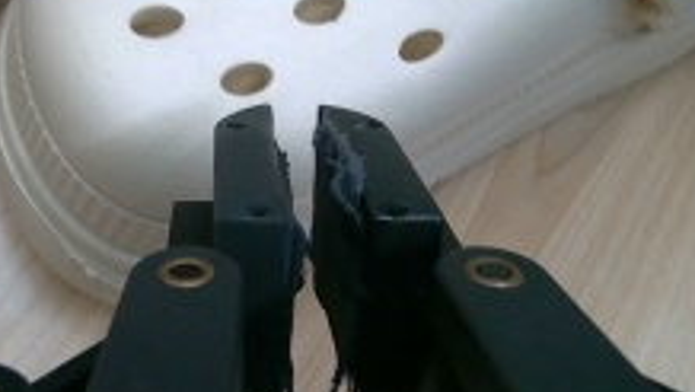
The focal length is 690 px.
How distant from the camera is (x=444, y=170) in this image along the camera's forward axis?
188 millimetres

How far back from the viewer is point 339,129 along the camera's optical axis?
96 mm

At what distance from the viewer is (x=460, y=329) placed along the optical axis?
70 millimetres

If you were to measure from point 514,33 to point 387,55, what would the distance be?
2.9 cm

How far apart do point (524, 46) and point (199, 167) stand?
0.227 ft

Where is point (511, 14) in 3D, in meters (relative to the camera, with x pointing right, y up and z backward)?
(0.029, 0.033, -0.131)

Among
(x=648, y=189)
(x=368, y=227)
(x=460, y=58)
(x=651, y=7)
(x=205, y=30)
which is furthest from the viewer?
(x=648, y=189)

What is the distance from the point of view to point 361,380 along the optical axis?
8.5cm

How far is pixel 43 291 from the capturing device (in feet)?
0.509

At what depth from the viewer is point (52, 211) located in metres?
0.122

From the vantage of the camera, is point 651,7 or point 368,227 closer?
point 368,227

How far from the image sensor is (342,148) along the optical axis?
92 mm

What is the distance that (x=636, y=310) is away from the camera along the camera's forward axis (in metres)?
0.216

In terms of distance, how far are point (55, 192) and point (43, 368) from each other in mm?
53

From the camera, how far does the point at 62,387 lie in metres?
0.065

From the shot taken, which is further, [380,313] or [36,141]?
[36,141]

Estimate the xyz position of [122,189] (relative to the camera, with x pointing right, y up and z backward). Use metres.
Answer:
(-0.036, 0.001, -0.107)

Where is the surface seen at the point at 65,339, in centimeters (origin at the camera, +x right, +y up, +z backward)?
(-6.5, -3.3, -15.3)

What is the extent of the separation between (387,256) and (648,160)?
0.611 ft

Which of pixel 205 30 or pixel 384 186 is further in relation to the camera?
pixel 205 30

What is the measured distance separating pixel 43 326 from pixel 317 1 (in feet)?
0.317

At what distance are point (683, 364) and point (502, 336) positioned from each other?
17.0 centimetres

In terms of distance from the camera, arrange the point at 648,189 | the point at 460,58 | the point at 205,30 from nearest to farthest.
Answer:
the point at 205,30 < the point at 460,58 < the point at 648,189
